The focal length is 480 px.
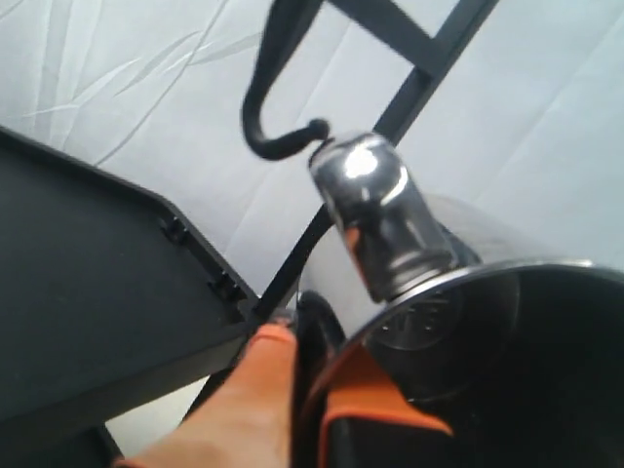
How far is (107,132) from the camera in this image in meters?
0.564

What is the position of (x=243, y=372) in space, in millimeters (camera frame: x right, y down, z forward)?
(-12, 27, 84)

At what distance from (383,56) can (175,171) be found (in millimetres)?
275

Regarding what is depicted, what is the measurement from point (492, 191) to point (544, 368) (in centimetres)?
48.2

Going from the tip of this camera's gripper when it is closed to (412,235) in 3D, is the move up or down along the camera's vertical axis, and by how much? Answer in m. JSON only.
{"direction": "up", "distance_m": 0.028}

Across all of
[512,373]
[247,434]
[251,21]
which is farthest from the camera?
[251,21]

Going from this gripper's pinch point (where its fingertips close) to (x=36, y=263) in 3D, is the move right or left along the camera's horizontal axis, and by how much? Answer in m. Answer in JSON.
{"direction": "left", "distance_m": 0.110}

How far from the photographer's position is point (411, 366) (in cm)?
15.5

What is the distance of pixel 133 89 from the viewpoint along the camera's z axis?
536 mm

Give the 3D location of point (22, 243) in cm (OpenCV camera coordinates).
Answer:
(-11.8, 1.1, 20.0)

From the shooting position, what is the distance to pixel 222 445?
0.206ft

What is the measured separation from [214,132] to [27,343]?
0.409m

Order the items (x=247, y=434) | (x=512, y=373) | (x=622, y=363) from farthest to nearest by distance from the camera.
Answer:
(x=512, y=373)
(x=622, y=363)
(x=247, y=434)

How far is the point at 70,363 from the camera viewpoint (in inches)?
6.67

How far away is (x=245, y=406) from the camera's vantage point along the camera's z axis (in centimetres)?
7.3

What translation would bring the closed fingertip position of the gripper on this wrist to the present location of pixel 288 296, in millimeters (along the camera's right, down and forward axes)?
(-10, 7, 109)

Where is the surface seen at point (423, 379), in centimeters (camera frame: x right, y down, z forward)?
(3.6, 5.2, 15.3)

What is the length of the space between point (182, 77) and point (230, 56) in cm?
5.9

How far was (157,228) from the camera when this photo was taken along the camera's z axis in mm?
264

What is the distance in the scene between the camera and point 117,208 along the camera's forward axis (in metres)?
0.255

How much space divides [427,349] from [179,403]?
0.280 meters

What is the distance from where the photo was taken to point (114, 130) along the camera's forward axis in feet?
1.843

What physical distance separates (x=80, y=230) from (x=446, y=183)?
45.3 cm

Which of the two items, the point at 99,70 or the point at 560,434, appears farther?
the point at 99,70

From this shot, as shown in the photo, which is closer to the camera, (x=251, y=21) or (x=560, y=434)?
(x=560, y=434)

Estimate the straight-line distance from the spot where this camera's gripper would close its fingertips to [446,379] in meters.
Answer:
0.057

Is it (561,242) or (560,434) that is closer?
(560,434)
